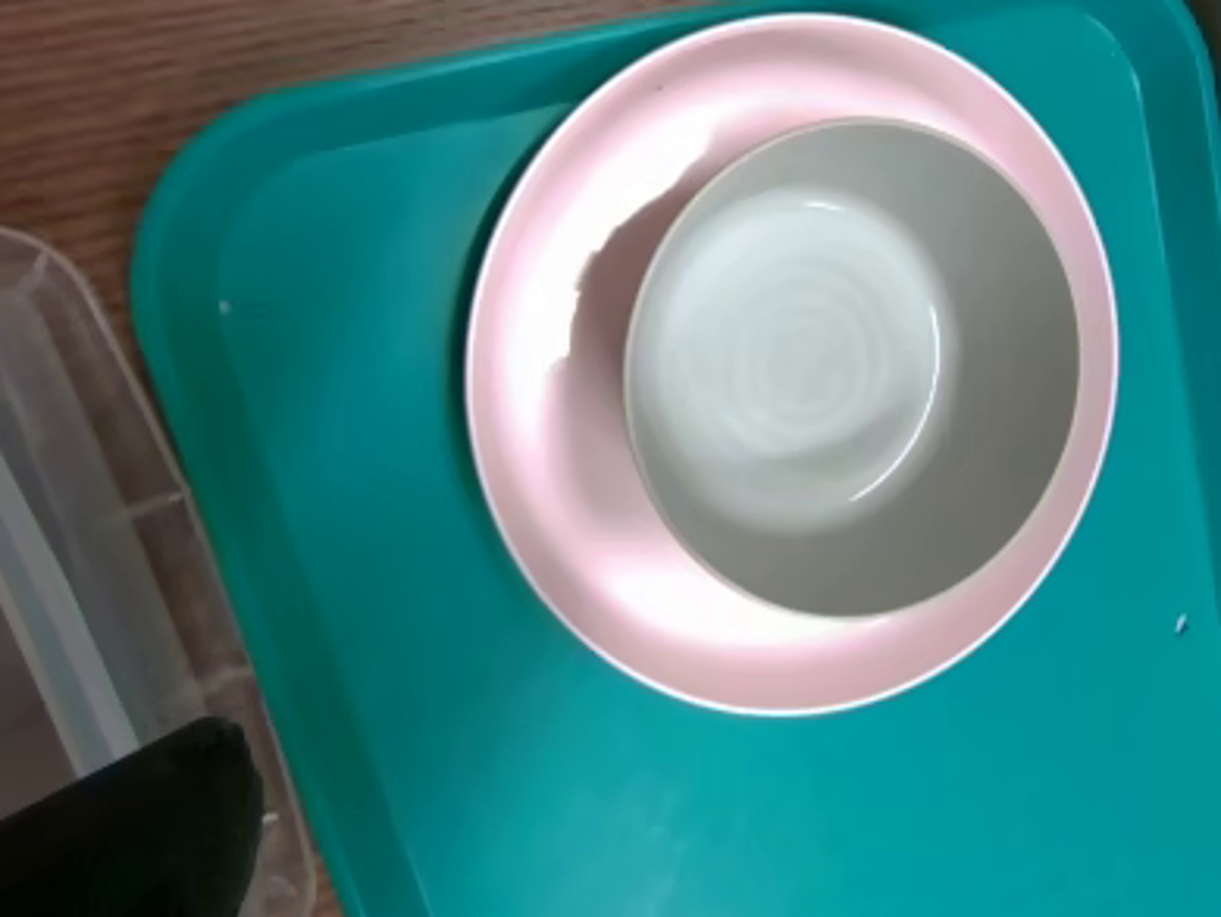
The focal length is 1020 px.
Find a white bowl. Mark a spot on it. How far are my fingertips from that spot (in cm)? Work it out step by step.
Where the fingertips would meet: at (737, 775), depth ≈ 9.5 cm
White bowl: at (853, 339), depth ≈ 29.4 cm
Ahead = object depth − fingertip depth = 29.4 − 9.5 = 19.9 cm
Right of the fingertips ≈ 3.1 cm
Down from the fingertips ≈ -5.6 cm
Straight-line distance = √(ahead² + right² + down²) = √(19.9² + 3.1² + (-5.6)²) = 20.9 cm
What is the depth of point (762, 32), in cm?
25.8
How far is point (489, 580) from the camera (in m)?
0.271
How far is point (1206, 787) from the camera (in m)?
0.363
